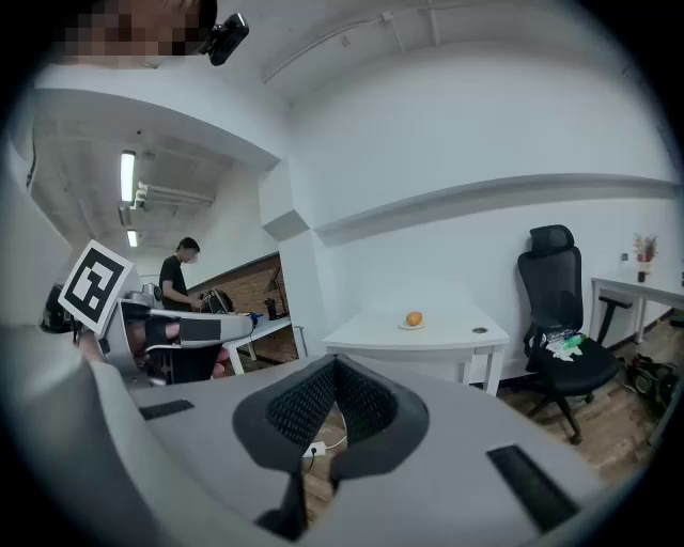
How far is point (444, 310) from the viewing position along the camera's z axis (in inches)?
33.98

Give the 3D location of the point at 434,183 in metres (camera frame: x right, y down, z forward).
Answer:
(0.571, -0.559, 0.842)

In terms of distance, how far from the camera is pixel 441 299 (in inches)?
39.74

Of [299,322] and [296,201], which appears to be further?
[299,322]

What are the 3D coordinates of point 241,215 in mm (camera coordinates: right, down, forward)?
(-1312, -763, 1840)

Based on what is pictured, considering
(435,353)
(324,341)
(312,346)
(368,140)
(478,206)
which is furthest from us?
(312,346)

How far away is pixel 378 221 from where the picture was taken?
3.866ft

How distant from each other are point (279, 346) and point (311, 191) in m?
1.796

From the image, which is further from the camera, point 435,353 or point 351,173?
point 351,173

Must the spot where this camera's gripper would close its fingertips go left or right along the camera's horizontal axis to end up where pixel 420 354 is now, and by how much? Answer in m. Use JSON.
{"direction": "right", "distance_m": 0.323}

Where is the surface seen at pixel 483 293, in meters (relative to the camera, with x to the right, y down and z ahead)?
(0.949, 0.131, 0.874)

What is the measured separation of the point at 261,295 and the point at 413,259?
1.787 m

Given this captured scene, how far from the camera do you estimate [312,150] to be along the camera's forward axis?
1217mm

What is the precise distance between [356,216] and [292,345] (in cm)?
154.9

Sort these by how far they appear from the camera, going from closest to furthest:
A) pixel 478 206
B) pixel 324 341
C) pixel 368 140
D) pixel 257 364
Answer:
1. pixel 324 341
2. pixel 478 206
3. pixel 368 140
4. pixel 257 364

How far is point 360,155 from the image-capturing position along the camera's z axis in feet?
3.407

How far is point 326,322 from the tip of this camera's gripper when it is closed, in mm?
1190

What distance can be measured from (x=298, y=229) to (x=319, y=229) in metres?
0.171

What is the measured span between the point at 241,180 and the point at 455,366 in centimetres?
310.5

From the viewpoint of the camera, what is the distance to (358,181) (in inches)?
41.97

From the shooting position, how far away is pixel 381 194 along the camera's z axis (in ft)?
3.296

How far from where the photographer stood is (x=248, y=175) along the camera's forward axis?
1.746 m

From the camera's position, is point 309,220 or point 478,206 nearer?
point 478,206

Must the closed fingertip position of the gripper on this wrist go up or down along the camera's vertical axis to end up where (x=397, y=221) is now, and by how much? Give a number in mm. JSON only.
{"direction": "up", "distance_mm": 435}

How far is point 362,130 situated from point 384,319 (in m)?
1.395

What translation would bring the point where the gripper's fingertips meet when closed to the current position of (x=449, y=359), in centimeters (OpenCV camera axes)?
(43.1, 28.5, 41.8)

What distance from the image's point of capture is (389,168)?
3.141ft
